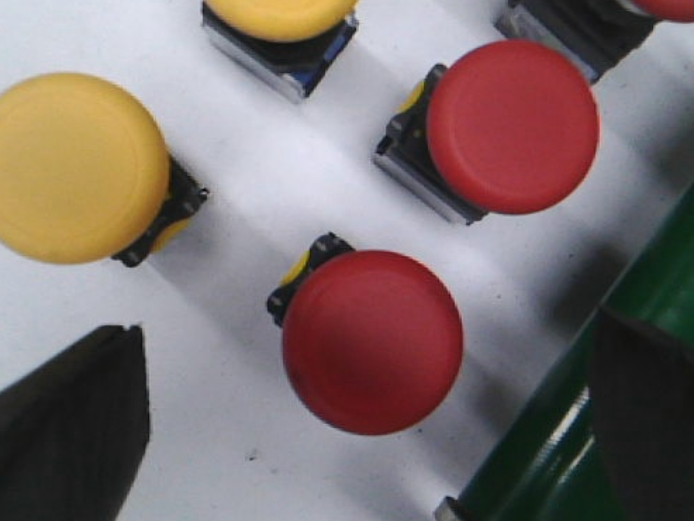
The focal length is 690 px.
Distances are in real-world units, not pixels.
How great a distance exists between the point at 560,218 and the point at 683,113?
0.06 m

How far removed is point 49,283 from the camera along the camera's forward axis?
21.1 cm

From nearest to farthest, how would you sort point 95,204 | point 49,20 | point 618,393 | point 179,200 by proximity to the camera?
point 618,393 < point 95,204 < point 179,200 < point 49,20

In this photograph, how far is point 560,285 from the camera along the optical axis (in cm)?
22.7

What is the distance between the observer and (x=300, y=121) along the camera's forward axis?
0.22 metres

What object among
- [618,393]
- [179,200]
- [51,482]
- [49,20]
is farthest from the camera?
[49,20]

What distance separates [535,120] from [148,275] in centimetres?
12.6

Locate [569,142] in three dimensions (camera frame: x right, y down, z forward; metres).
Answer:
(0.048, -0.025, 0.147)

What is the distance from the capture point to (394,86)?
8.60 inches

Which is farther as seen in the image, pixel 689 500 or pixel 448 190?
pixel 448 190

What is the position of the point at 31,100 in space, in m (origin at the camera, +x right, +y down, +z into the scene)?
(-0.061, -0.031, 0.135)

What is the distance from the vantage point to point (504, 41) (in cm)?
14.6

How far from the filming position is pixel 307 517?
0.728 ft

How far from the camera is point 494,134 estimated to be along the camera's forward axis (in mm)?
145

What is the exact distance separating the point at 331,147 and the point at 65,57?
84 millimetres

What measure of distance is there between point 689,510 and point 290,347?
0.08 metres

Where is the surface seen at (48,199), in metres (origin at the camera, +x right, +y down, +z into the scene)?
(-0.058, -0.012, 0.136)

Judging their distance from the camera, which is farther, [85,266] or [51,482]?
[85,266]

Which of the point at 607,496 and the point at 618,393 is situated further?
the point at 607,496

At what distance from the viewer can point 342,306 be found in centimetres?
14.3

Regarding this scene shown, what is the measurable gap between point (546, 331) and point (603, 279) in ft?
0.09

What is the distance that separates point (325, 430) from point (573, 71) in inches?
5.21

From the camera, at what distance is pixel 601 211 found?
228 millimetres
